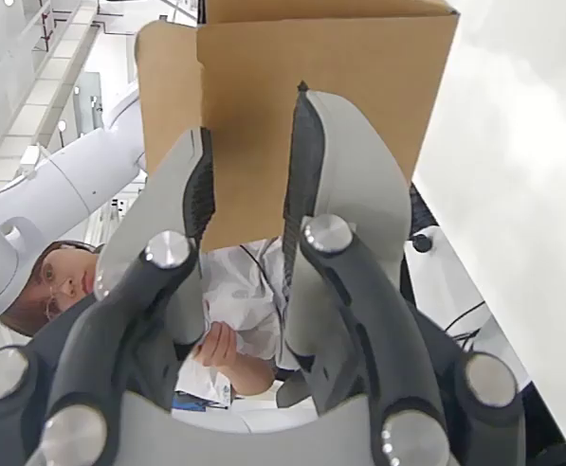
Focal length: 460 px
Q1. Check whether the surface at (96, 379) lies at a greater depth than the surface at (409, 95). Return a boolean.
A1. false

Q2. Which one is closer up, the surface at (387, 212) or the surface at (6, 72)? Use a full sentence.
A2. Of the surface at (387, 212) and the surface at (6, 72), the shallower in depth is the surface at (387, 212).

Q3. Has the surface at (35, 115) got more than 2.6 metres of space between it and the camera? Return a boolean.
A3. true

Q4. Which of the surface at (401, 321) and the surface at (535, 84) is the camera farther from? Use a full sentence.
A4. Of the two, the surface at (401, 321) and the surface at (535, 84), the farther is the surface at (535, 84).

